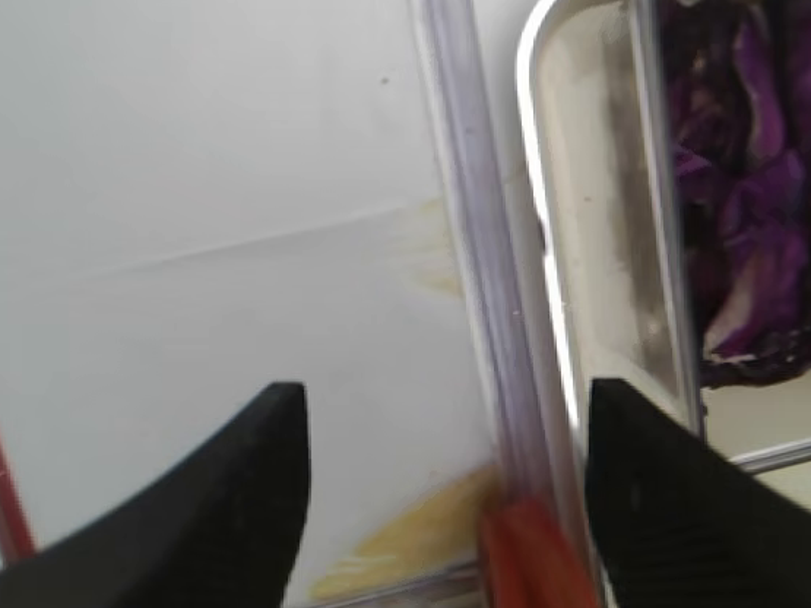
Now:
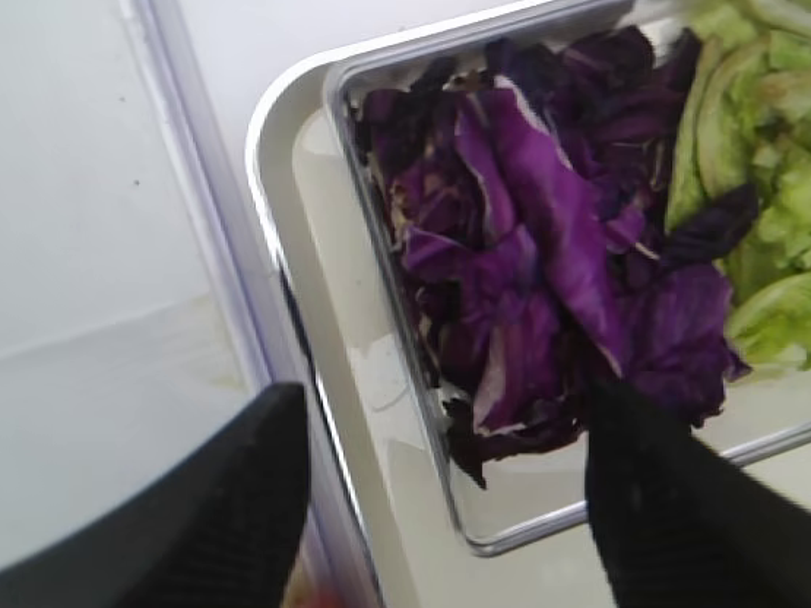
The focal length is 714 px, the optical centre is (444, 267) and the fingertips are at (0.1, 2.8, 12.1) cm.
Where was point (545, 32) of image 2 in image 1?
out of view
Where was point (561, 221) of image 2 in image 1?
out of view
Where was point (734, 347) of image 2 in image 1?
out of view
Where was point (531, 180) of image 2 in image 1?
out of view
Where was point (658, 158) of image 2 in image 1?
out of view
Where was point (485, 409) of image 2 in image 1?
[721, 337]
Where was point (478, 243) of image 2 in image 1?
[737, 166]
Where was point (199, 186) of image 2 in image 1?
[445, 87]
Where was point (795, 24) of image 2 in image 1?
out of view
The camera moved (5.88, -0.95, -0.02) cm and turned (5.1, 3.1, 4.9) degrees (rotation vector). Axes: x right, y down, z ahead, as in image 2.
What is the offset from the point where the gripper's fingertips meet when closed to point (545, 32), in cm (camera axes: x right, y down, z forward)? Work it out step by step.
Match in image 1: out of view, so can't triangulate
Depth ~ 20.1 cm
Right of the camera = (x - centre x) * depth / focal length = (545 - 444) * 20.1 / 714 = 2.8 cm
Down from the camera = (y - centre y) * depth / focal length = (32 - 267) * 20.1 / 714 = -6.6 cm
From the fingertips = (right, down, depth) - fingertips = (2.8, -6.6, 20.1) - (0.1, 2.8, 12.1) = (2.7, -9.4, 8.0) cm
Between the fingers? no
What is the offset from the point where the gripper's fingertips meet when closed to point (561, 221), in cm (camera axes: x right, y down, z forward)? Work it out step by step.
Match in image 1: out of view, so can't triangulate
Depth ~ 19.8 cm
Right of the camera = (x - centre x) * depth / focal length = (561 - 444) * 19.8 / 714 = 3.2 cm
Down from the camera = (y - centre y) * depth / focal length = (221 - 267) * 19.8 / 714 = -1.3 cm
From the fingertips = (right, down, depth) - fingertips = (3.2, -1.3, 19.8) - (0.1, 2.8, 12.1) = (3.1, -4.1, 7.7) cm
Between the fingers? no
